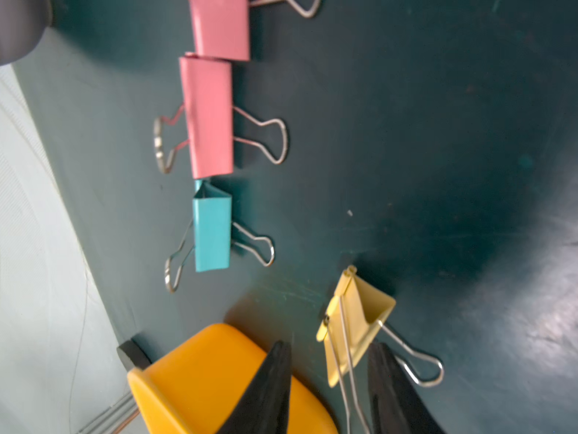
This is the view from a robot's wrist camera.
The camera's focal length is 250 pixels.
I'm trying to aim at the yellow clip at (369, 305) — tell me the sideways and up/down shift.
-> 2.0 centimetres right, then 1.0 centimetres up
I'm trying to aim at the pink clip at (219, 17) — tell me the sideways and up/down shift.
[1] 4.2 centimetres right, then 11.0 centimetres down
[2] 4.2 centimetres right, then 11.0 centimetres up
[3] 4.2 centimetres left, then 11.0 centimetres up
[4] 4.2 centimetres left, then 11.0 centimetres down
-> 3
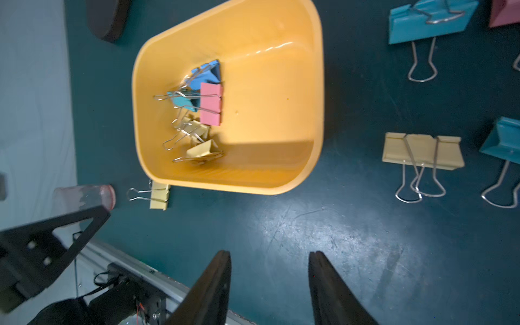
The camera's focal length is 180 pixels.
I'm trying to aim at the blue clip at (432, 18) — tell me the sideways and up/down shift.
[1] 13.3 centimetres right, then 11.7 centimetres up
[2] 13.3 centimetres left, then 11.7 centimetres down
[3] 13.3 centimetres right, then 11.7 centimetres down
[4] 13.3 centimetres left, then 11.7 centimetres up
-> 1
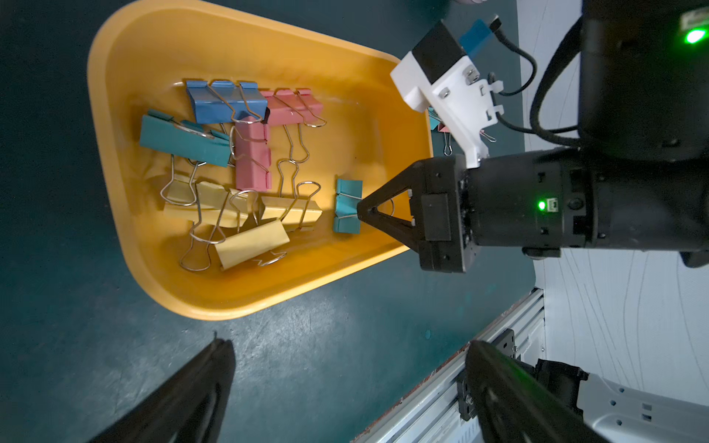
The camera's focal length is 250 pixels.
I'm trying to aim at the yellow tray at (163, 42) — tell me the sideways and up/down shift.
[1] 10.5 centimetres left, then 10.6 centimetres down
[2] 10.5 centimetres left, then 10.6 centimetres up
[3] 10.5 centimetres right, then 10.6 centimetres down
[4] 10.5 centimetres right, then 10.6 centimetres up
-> 2
